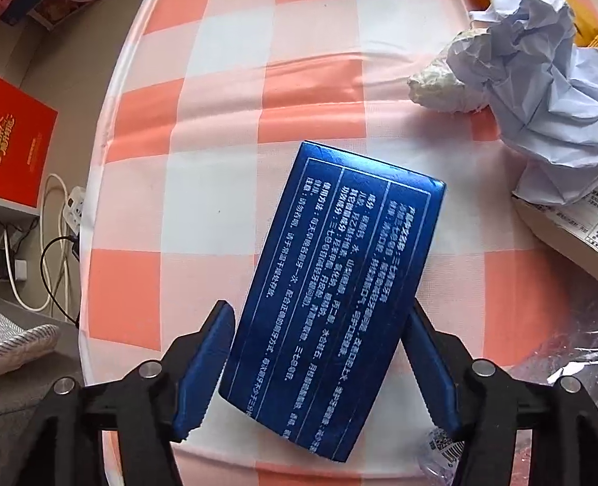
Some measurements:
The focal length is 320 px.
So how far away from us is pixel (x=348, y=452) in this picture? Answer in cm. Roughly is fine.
About 10 cm.
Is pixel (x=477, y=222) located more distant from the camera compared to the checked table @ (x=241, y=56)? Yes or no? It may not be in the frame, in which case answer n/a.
No.
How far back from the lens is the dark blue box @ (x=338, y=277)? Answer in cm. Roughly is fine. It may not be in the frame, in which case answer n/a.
About 11 cm.
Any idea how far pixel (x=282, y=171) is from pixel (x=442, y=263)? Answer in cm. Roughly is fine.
About 9 cm.
